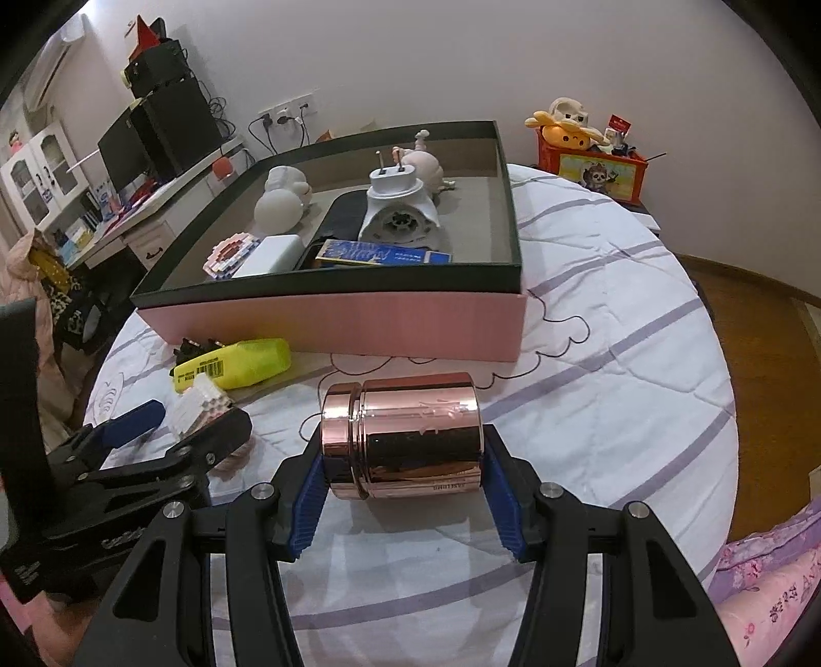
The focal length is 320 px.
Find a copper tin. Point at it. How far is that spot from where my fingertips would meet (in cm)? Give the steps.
Where the fingertips would meet: pixel (407, 439), depth ≈ 12.9 cm
Copper tin: pixel (397, 436), depth ≈ 10.0 cm
Ahead = object depth - fingertip depth = 10.0 - 12.9 = -2.9 cm
Right of the fingertips ≈ -0.3 cm
Down from the fingertips ≈ -0.9 cm
Straight-line distance = √(ahead² + right² + down²) = √((-2.9)² + (-0.3)² + (-0.9)²) = 3.1 cm
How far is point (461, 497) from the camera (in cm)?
11.8
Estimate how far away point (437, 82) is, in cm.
75.8
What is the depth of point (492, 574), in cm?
9.7
